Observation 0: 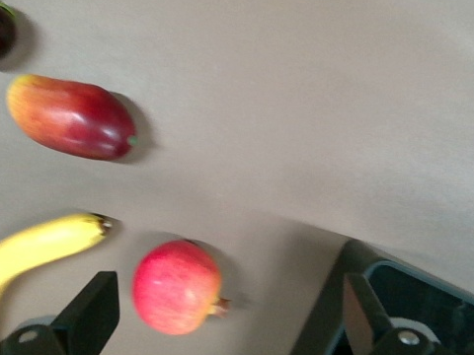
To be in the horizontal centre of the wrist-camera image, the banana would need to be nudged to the right.
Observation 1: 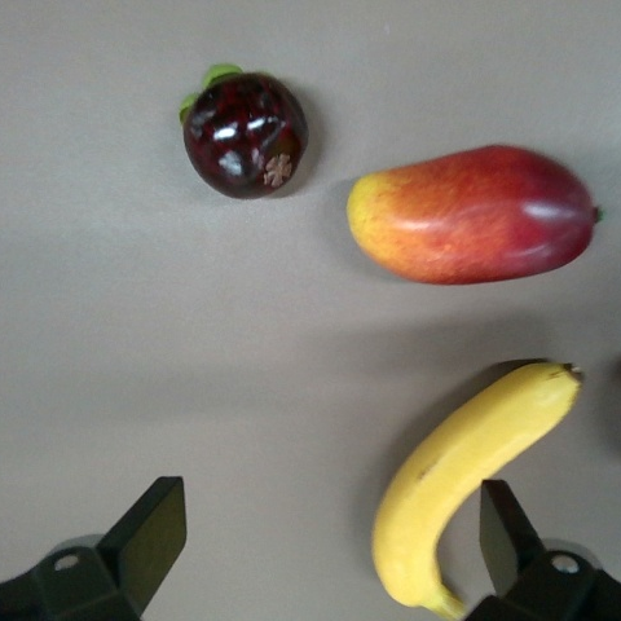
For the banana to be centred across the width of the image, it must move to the left.
